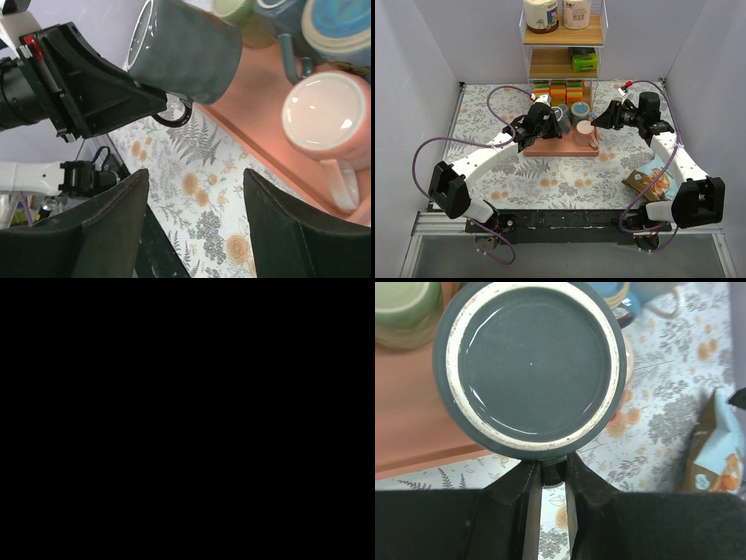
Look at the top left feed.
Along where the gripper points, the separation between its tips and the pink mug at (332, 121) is 7.2 centimetres.
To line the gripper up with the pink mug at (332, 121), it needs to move 11.6 centimetres to the right.
